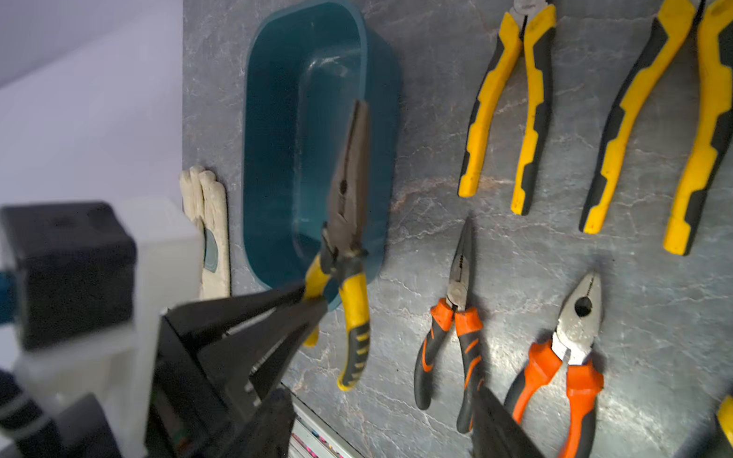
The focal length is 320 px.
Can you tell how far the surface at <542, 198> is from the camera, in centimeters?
21.8 centimeters

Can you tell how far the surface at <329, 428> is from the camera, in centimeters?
39.3 centimeters

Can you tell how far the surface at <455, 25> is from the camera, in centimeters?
24.8 centimeters

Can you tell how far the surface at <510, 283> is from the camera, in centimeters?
23.5 centimeters

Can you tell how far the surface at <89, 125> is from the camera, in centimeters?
54.1 centimeters

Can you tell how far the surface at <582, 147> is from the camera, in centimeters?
20.0 centimeters

